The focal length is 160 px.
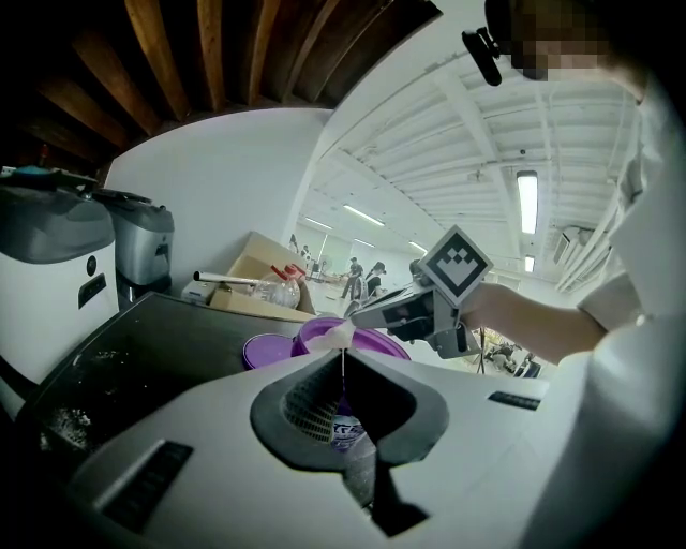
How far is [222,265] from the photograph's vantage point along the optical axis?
116.2cm

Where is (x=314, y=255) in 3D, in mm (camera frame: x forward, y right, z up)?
(5672, -953, 550)

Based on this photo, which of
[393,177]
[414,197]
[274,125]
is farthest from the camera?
[414,197]

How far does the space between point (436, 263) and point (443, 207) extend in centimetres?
319.8

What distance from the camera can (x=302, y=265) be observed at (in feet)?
4.811

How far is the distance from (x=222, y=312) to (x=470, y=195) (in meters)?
2.976

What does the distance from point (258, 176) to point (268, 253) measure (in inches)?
25.70

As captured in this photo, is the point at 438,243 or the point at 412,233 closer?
the point at 438,243

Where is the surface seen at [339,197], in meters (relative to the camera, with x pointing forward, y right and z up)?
(3.723, -0.053, 1.782)

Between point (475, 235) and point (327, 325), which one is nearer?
point (327, 325)

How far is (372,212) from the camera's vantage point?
390.3 cm

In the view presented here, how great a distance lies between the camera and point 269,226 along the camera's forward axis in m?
1.316

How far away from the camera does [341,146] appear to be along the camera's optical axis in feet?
6.305

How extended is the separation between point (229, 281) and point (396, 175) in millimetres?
2565

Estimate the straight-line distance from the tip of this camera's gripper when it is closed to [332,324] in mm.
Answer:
170

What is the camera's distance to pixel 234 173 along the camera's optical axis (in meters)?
1.024

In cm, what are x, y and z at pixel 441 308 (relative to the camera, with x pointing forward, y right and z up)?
(16.3, 11.2, -4.2)

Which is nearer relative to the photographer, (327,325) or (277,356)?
(327,325)

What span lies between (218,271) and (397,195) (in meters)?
2.869

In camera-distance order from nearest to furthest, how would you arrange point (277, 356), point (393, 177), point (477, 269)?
point (477, 269) < point (277, 356) < point (393, 177)

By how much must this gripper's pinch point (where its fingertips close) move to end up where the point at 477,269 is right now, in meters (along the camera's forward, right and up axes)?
(0.034, 0.138, 0.055)

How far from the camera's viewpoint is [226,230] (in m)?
1.120

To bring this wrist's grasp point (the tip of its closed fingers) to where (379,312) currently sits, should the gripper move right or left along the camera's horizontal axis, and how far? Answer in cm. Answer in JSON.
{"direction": "right", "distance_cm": 4.3}

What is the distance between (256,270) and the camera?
1134 millimetres

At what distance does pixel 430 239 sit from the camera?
4.267 m

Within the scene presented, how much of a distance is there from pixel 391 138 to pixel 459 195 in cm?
137.2

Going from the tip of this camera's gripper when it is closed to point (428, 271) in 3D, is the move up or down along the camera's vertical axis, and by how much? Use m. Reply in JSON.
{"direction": "up", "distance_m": 0.053}
